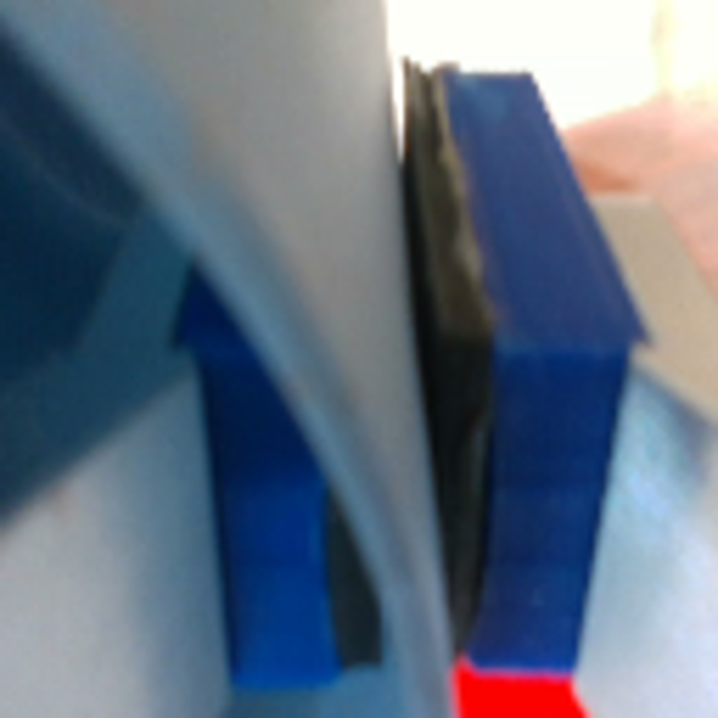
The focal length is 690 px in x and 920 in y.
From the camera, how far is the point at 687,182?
0.162 meters

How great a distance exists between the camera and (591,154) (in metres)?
0.160

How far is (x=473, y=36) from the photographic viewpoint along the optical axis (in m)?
0.150

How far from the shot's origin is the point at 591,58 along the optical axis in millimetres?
151

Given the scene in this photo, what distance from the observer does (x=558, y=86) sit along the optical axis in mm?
154

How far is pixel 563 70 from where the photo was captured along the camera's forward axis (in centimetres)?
15.2

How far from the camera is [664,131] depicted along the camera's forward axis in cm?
15.7

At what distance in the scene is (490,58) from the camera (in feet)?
0.501
